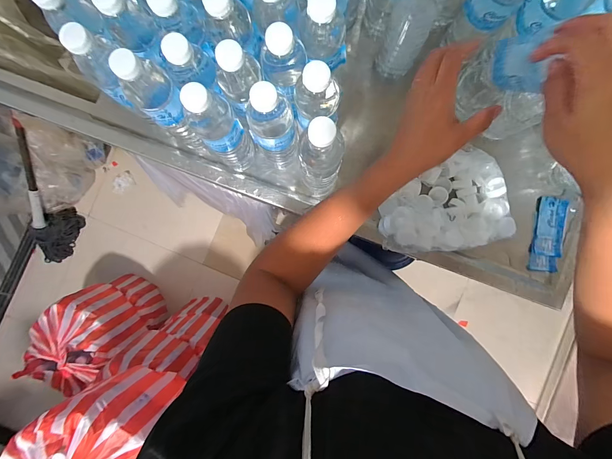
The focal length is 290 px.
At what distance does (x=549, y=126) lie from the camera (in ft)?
0.858

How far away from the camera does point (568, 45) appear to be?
0.785ft

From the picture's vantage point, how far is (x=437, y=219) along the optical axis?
0.485m

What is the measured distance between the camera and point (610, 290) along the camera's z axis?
27.7 cm

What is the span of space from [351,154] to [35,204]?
1.543 m

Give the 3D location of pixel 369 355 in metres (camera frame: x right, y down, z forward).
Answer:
(0.055, 0.109, 0.251)

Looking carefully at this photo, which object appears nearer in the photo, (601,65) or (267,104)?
(601,65)

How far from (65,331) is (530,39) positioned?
1.385m

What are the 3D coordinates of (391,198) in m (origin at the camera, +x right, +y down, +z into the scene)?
(0.150, -0.054, 0.509)

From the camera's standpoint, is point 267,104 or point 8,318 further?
point 8,318

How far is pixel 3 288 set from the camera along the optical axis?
1476mm

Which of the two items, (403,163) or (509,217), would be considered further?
(509,217)

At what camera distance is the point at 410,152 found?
309 mm

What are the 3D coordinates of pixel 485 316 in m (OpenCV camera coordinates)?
(0.868, 0.419, 1.397)

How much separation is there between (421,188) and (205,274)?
129.6 cm

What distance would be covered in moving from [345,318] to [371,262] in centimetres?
37.2

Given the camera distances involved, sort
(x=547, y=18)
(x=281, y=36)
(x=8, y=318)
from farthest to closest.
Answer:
(x=8, y=318), (x=547, y=18), (x=281, y=36)

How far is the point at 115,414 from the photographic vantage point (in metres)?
0.632

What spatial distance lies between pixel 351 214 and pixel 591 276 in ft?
0.809

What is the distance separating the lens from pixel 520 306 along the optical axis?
1.282m

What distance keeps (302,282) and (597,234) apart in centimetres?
30.9

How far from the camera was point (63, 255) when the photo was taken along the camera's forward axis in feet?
4.767

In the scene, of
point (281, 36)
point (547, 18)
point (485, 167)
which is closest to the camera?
point (281, 36)
